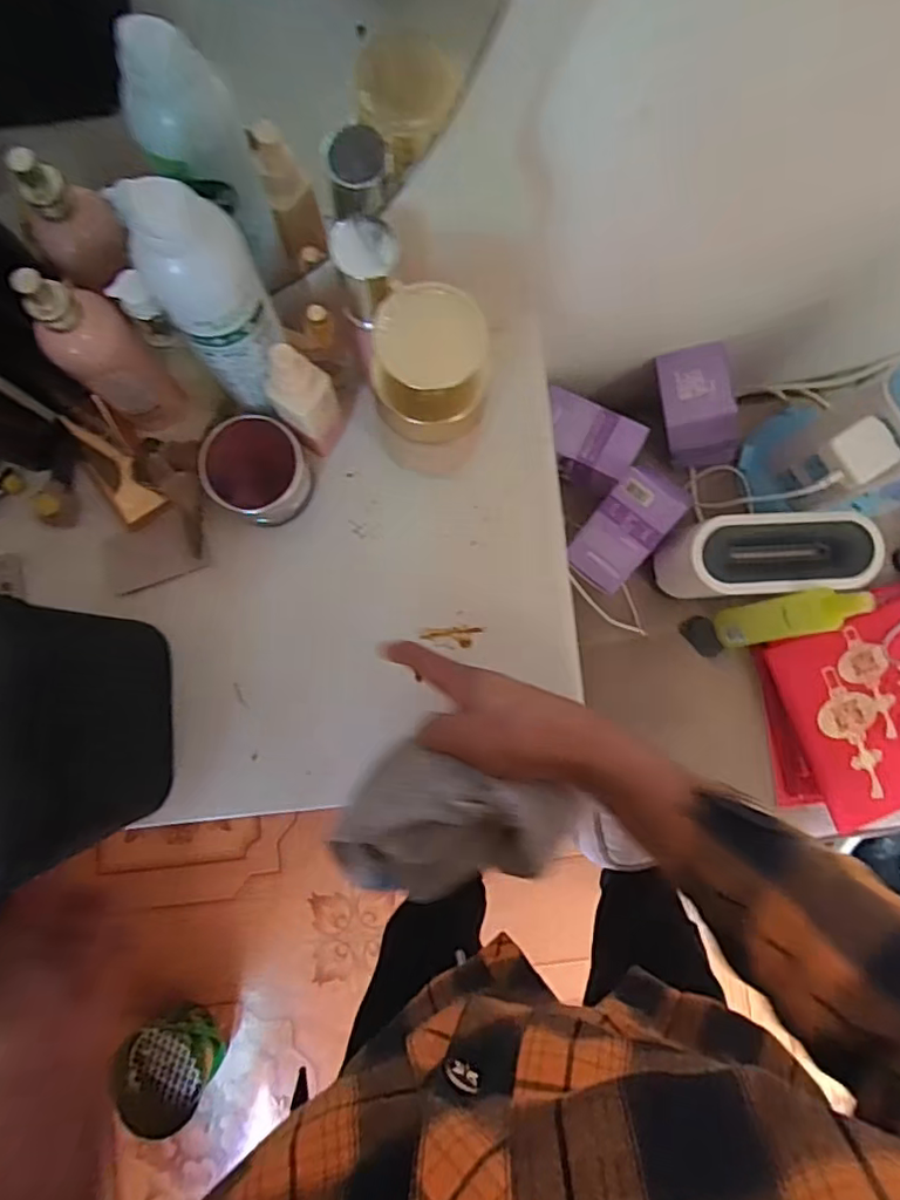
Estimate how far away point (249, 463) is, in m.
0.491
